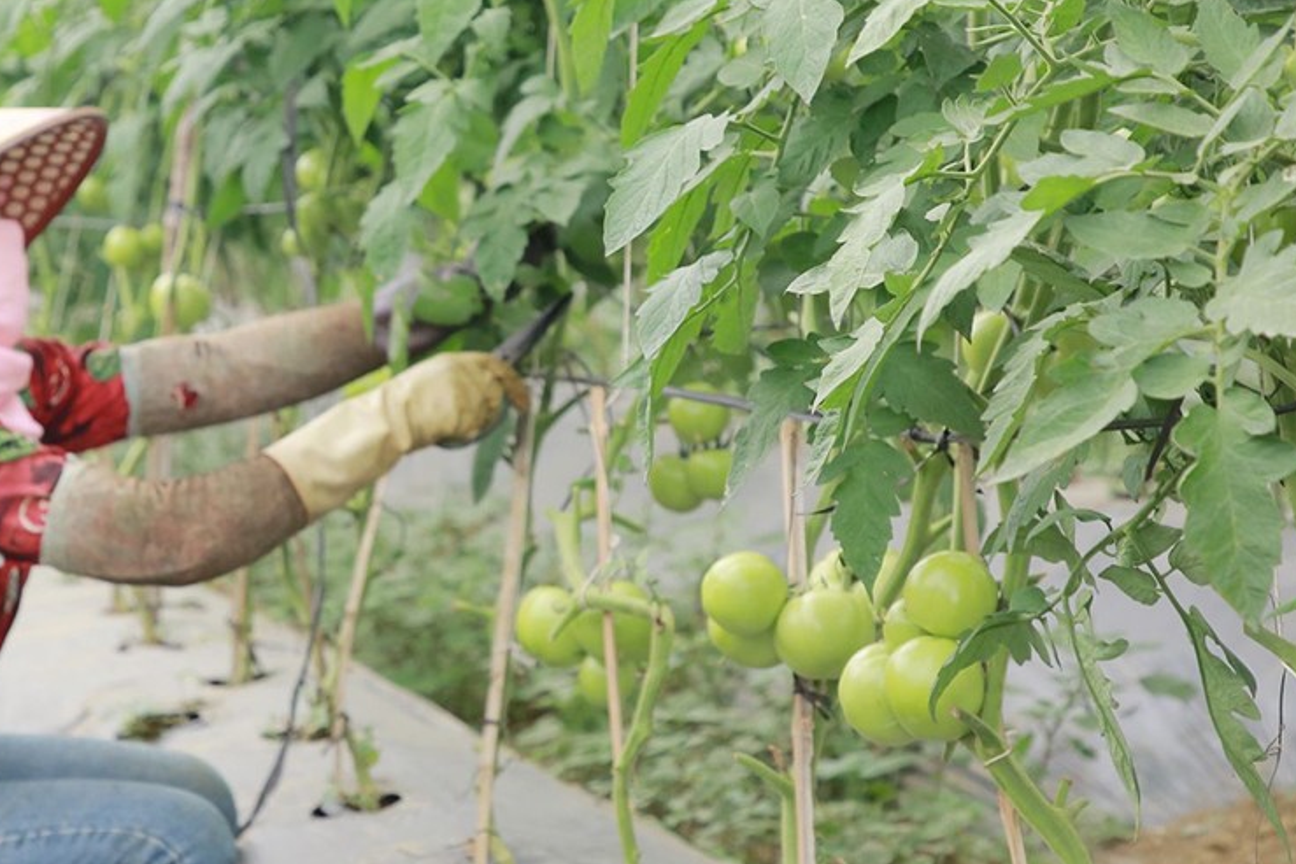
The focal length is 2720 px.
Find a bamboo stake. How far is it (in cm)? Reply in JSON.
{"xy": [804, 763], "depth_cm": 203.4}
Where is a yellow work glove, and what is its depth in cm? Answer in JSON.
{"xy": [395, 426], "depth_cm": 234.6}
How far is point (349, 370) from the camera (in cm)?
264.0
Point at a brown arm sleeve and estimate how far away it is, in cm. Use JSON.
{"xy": [167, 521], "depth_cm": 229.3}
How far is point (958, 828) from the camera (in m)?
3.066
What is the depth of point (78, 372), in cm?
261.8
